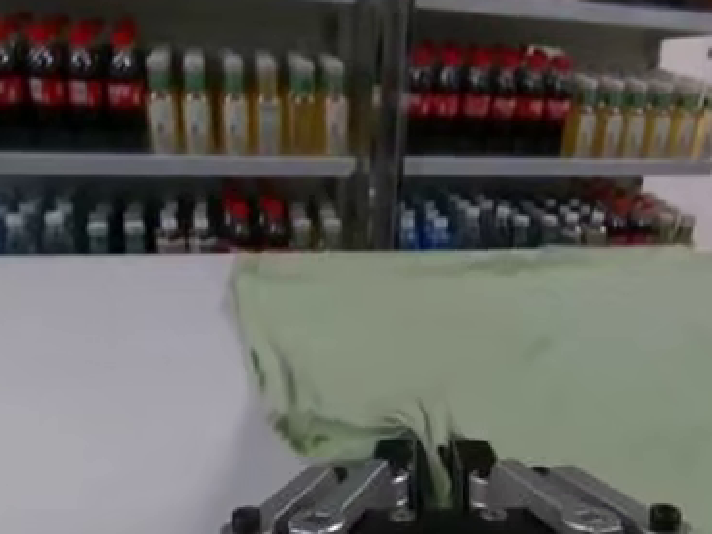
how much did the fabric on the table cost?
i can't tell its price from a photo.
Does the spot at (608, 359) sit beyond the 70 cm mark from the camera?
nope
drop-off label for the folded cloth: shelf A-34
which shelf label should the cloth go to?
the cloth should go to shelf A-34.
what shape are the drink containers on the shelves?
tall bottles with narrow necks
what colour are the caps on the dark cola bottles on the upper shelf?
red
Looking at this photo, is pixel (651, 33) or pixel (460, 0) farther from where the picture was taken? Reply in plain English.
pixel (651, 33)
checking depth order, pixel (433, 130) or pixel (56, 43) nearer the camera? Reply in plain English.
It's pixel (56, 43).
